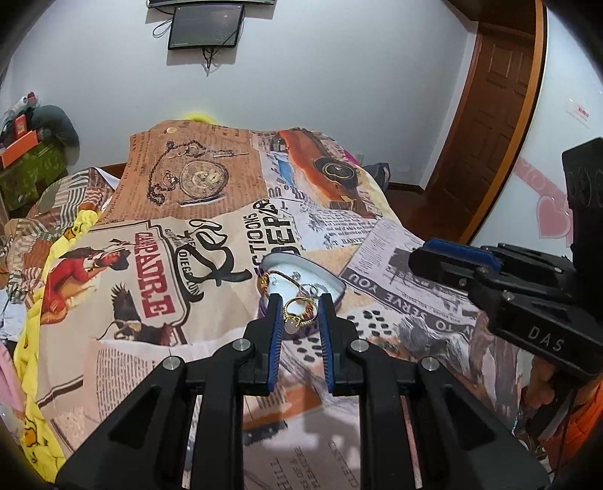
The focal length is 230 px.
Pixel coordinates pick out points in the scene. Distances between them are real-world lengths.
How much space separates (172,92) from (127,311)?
1.377 m

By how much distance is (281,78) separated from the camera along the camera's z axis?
115.8 centimetres

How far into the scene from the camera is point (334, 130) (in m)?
1.516

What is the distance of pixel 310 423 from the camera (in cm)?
14.7

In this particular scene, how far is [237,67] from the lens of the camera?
3.373ft

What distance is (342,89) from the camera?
130.6 cm

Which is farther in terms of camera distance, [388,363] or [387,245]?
[387,245]

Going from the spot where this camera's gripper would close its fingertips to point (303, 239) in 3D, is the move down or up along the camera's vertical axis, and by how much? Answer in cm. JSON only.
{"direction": "up", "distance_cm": 4.0}

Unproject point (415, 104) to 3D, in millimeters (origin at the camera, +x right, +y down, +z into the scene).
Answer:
(935, -1145, 1490)

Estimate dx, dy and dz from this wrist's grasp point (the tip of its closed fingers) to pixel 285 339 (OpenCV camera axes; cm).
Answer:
(-1.6, 6.2, 8.8)

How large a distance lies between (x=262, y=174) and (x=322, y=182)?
0.208 metres

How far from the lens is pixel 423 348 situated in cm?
22.1

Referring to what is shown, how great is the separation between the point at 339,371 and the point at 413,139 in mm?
2158

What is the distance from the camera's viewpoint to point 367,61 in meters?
1.179

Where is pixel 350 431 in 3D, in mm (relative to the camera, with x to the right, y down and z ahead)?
(39, 152, 138)

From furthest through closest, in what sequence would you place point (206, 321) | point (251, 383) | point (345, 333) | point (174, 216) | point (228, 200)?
1. point (228, 200)
2. point (174, 216)
3. point (206, 321)
4. point (345, 333)
5. point (251, 383)

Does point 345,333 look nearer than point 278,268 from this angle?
Yes

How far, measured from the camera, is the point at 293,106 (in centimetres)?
131.2

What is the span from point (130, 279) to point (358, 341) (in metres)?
0.275

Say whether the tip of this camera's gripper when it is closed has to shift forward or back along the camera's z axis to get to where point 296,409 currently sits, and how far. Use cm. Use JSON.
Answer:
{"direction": "forward", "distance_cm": 2.7}

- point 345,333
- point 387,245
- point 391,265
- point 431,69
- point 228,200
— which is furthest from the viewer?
point 431,69

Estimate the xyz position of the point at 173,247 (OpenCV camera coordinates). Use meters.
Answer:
(-0.180, 0.006, 0.288)

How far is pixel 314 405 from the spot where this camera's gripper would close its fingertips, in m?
0.108

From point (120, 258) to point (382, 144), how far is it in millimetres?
1909

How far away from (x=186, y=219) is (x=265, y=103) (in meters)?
1.146

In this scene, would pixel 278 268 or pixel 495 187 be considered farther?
pixel 495 187

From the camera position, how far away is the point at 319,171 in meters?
0.725
